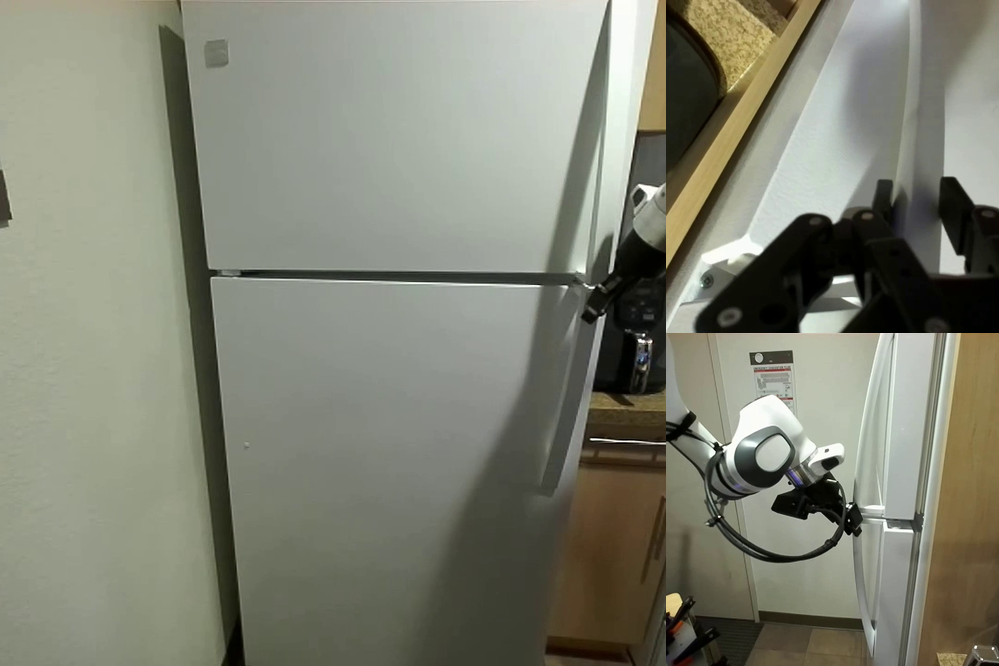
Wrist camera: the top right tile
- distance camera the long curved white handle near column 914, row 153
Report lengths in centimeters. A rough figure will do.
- 17 centimeters.
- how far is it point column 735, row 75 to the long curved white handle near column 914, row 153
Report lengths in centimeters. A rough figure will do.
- Approximately 41 centimeters.
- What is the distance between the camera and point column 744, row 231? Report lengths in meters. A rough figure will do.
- Somewhere near 0.18 meters.
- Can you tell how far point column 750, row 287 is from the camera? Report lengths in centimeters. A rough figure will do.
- About 9 centimeters from the camera.
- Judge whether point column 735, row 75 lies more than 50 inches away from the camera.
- No.
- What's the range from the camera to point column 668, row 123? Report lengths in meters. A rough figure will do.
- I'd estimate 0.42 meters.
